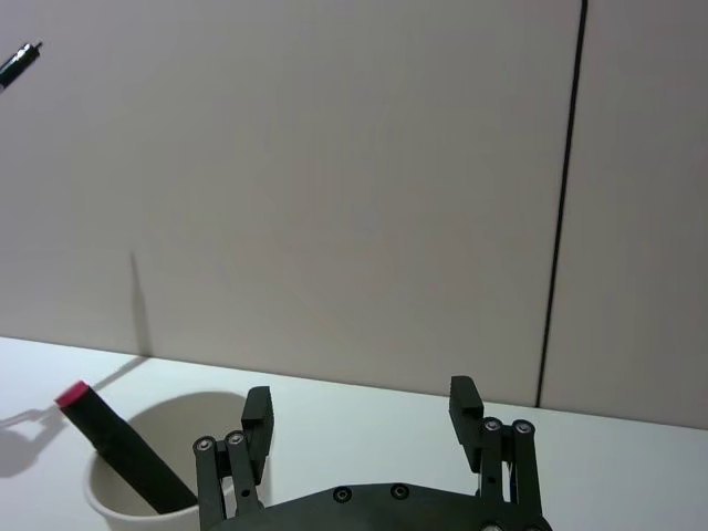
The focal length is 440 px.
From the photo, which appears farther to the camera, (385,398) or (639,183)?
(385,398)

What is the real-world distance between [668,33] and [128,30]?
41.2 cm

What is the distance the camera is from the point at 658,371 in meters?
0.343

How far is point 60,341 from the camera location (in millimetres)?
561

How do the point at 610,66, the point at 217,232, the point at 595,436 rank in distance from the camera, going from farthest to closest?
the point at 217,232
the point at 595,436
the point at 610,66

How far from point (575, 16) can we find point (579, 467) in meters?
0.323

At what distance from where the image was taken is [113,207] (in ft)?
1.510

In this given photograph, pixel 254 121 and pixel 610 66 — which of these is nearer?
pixel 610 66

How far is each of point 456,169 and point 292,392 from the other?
0.261 metres

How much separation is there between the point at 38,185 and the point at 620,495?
0.627 meters

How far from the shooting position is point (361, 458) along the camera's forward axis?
0.354 metres

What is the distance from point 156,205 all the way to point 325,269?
0.621 ft

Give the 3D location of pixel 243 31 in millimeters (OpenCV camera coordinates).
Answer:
(-85, -189, 348)

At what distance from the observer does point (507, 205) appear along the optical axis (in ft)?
1.092

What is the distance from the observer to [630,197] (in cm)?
30.4

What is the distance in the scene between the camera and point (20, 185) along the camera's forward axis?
19.44 inches

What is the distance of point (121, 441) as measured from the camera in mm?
214

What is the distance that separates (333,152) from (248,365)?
0.837ft

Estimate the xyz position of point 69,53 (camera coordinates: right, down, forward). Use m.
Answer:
(-0.268, -0.203, 0.412)

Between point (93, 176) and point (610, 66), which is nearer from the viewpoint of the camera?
point (610, 66)

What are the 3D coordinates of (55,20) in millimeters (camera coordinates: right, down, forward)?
(-275, -230, 404)

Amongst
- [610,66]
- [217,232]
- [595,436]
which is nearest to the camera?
[610,66]

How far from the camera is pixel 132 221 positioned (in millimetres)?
459
